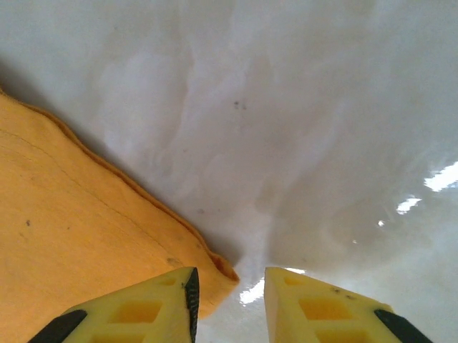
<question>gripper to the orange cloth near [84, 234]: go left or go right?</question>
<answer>left</answer>
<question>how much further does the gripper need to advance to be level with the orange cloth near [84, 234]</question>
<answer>about 0.024 m</answer>
